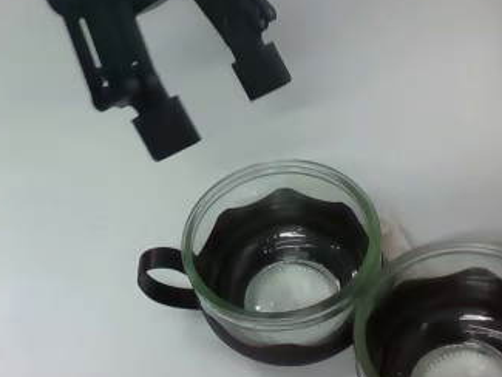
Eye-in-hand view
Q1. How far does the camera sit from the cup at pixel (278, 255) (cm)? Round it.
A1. 40

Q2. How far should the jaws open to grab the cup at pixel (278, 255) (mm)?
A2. 77

